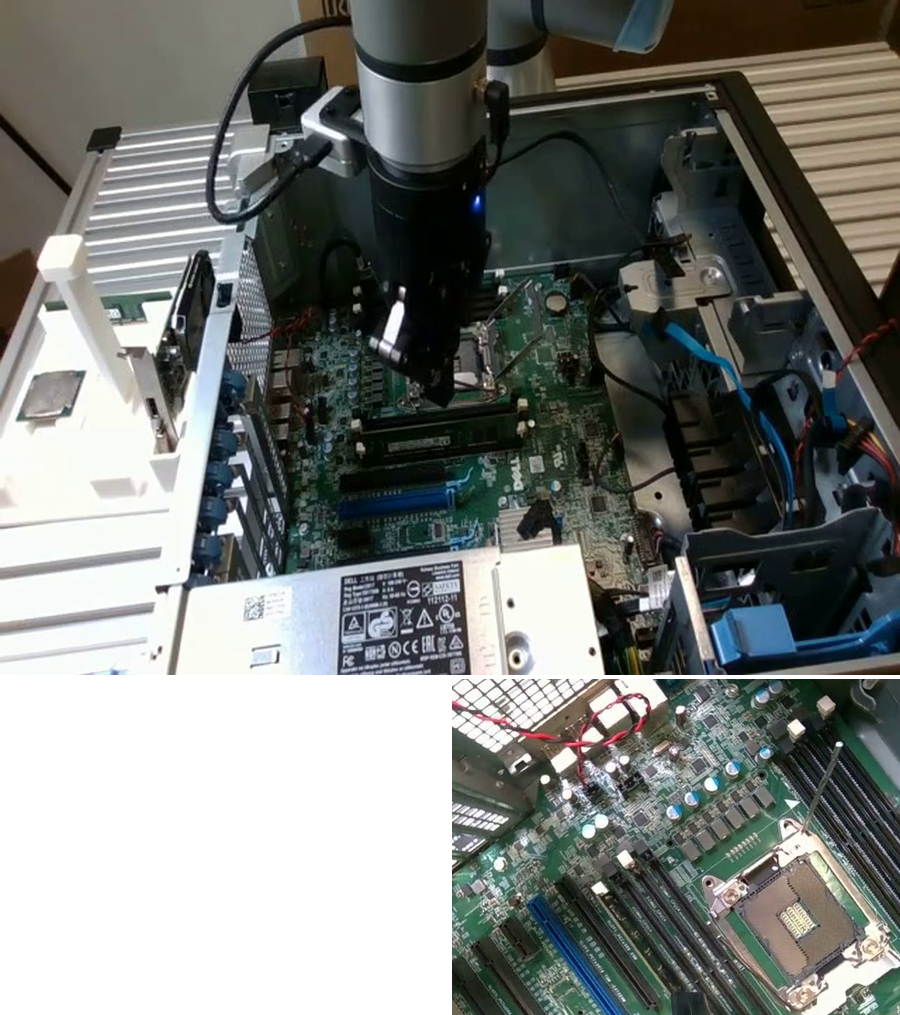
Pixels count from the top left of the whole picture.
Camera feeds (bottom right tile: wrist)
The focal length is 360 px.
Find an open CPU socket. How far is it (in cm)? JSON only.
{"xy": [801, 917], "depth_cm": 21.0}
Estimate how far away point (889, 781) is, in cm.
20.8
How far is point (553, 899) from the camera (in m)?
0.215
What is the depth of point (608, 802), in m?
0.214
